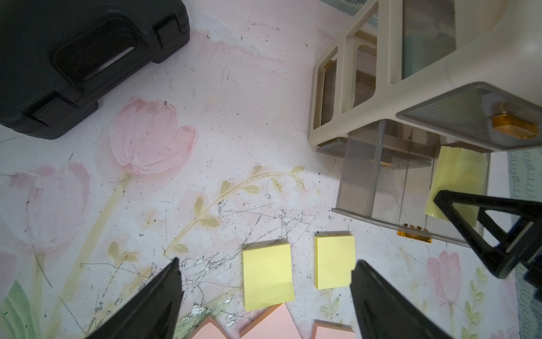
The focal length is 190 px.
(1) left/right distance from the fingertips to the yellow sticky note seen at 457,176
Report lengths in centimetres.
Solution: Right: 21.2 cm.
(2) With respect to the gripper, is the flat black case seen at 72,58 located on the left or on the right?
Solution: Left.
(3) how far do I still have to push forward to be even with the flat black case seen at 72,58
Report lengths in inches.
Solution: About 7.3 in.
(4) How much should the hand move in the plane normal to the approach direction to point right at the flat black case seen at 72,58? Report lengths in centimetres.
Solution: Left: 22.5 cm, up: 9.2 cm.
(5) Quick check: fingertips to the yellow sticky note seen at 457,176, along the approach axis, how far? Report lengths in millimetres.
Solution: About 121 mm.
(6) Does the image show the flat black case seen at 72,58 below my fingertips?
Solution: No.
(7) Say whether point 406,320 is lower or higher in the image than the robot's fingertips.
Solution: Lower.
